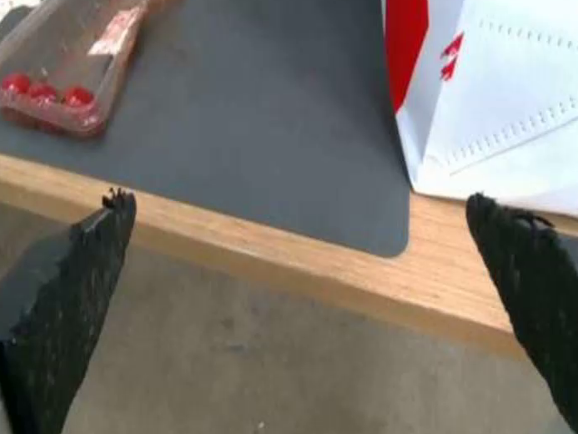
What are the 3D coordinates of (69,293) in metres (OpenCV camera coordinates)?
(-0.051, 0.013, 0.092)

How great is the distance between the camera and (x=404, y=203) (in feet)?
0.935

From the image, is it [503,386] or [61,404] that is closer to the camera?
[61,404]

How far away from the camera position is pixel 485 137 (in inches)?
10.06

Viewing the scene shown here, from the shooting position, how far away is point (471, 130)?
0.841ft

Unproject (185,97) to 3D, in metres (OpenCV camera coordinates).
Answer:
(-0.087, -0.075, 0.334)

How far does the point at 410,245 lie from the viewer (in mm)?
267

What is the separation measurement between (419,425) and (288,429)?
0.310m

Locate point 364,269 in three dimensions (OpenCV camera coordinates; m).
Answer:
(0.047, 0.025, 0.257)

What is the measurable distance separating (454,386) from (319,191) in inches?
34.91

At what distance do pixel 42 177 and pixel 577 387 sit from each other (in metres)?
0.316

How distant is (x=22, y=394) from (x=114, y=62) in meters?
0.258

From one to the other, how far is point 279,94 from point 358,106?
66mm

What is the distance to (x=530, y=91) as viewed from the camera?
0.234 meters

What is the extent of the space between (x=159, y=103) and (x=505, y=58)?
0.815 ft

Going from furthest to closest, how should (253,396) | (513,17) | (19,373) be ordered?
(253,396), (513,17), (19,373)

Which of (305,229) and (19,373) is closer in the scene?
(19,373)

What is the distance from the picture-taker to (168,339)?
39.94 inches

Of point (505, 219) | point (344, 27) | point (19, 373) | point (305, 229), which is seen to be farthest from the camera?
point (344, 27)

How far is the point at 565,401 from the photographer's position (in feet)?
0.297

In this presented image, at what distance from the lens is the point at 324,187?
29.3 centimetres

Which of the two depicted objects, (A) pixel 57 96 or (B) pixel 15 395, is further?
(A) pixel 57 96

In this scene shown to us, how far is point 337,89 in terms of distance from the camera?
0.351m
